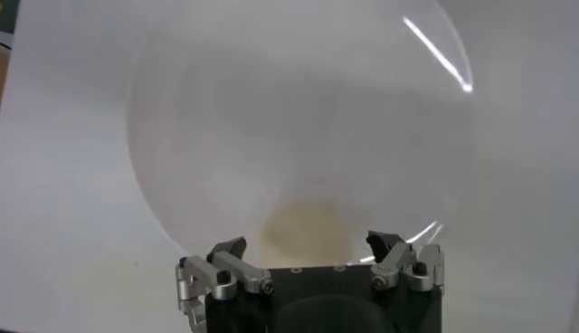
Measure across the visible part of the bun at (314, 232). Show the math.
Physical size: about 8.5 cm
Opposite edges: (260, 236), (348, 231)
Size in the image = sqrt((348 - 260)^2 + (236 - 231)^2) = 88 px
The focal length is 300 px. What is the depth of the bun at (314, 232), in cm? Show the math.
Depth = focal length * physical size / size in the image = 300 * 8.5 / 88 = 29.0 cm
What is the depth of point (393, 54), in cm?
28.1
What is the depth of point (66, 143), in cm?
27.0
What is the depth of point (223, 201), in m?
0.282
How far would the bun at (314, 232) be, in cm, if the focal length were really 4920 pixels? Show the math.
Depth = focal length * physical size / size in the image = 4920 * 8.5 / 88 = 475.2 cm
